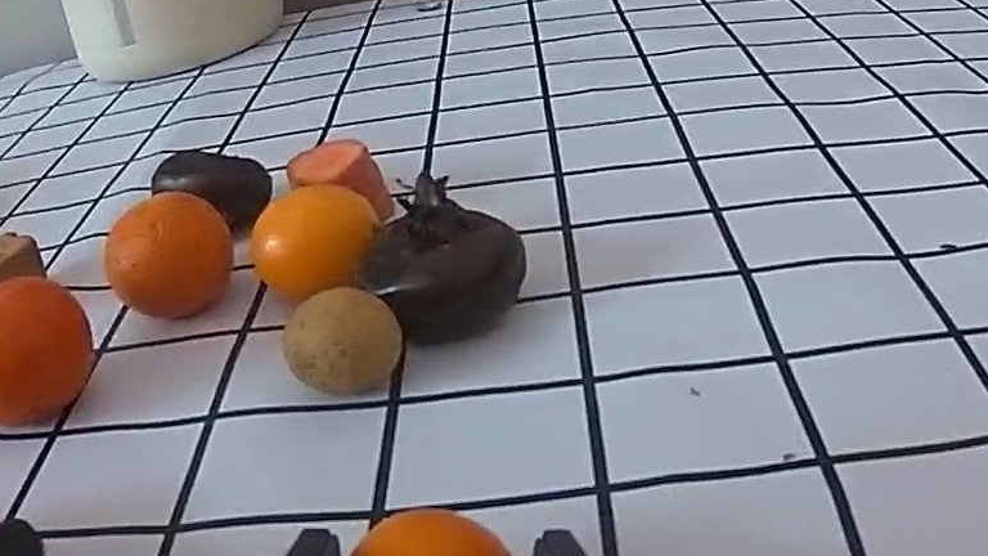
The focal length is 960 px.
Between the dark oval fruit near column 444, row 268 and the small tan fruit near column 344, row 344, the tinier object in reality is the small tan fruit.
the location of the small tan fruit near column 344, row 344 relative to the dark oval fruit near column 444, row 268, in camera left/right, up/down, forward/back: 0.9 in to the left, 0.7 in down and 0.6 in back
